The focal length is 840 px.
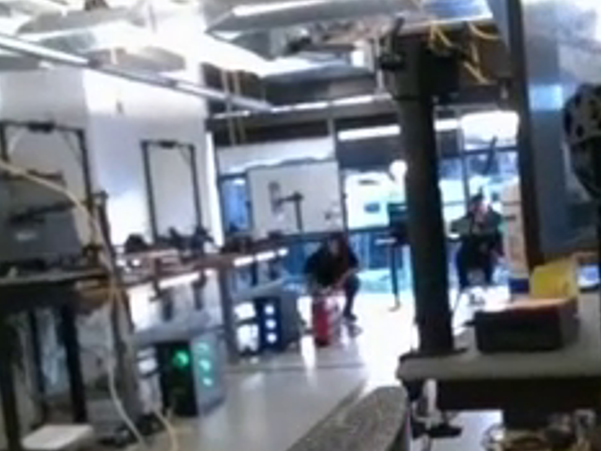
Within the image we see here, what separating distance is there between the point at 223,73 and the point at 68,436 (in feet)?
8.586

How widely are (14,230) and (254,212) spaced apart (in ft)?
5.388

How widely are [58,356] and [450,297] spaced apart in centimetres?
381.5

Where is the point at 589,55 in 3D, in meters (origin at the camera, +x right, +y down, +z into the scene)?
(0.402, -0.238, 1.135)

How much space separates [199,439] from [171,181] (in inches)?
75.00

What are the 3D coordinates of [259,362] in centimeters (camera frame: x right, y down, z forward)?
(-25.8, 90.7, 558.0)

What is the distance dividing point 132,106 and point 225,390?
6.313ft

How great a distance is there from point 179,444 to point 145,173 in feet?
6.517

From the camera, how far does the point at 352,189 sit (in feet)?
17.844

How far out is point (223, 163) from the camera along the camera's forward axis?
560.7 cm

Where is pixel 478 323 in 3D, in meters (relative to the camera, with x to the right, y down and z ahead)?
(0.220, 0.121, 1.009)

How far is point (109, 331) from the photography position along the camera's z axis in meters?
4.651

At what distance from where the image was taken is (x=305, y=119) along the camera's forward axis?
5.571 metres

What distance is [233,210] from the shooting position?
552.3 centimetres

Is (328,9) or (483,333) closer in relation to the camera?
(483,333)

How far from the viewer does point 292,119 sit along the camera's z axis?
18.347 feet

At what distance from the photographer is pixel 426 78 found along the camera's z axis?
41.61 inches

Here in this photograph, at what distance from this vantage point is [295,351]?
5.548 meters

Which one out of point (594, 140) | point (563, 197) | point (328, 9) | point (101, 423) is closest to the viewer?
point (594, 140)

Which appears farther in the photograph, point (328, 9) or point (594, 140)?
point (328, 9)

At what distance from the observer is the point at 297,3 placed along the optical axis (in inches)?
205.92

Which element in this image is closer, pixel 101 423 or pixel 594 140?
pixel 594 140

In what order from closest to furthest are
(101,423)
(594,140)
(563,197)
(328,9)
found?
1. (594,140)
2. (563,197)
3. (101,423)
4. (328,9)
